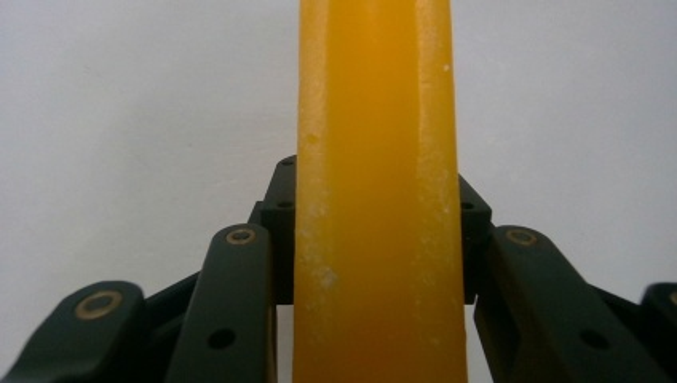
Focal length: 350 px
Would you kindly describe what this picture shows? A long yellow-orange bar stands upright between the dark jointed fingers of a gripper, against a plain pale grey background.
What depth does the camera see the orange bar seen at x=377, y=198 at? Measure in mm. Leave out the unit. 72
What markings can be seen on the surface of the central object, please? Small whitish specks and scuffs
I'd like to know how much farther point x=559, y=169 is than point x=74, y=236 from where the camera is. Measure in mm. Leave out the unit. 28
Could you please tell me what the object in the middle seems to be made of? It seems to be made of a smooth plastic or waxy material.
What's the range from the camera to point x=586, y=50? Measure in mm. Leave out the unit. 176
